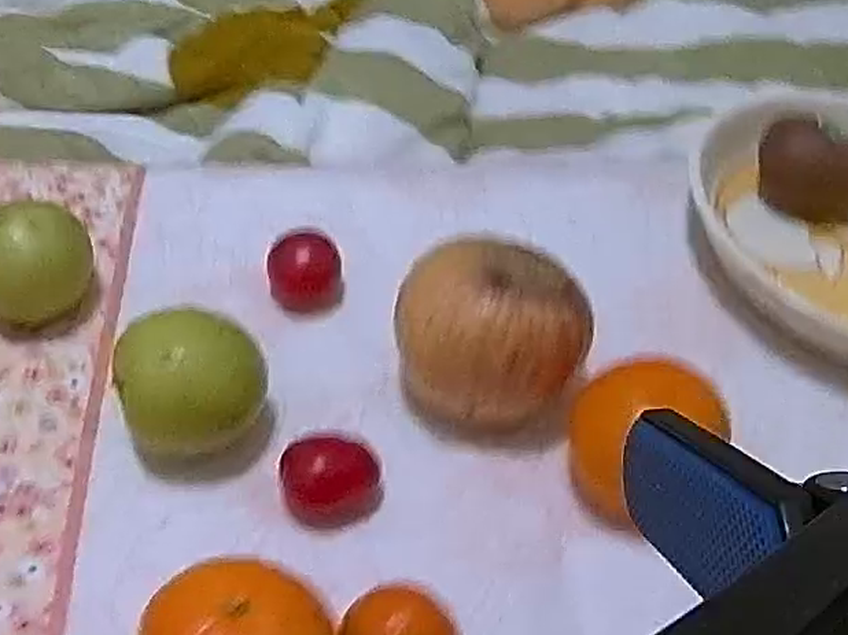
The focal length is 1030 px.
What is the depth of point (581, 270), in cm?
44.6
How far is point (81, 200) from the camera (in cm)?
47.9
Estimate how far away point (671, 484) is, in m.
0.126
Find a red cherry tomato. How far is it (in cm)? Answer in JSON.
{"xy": [330, 477], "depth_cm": 33.4}
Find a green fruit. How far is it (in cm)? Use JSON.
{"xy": [32, 261], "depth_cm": 39.6}
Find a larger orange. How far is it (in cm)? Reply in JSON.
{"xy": [231, 631], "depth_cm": 26.4}
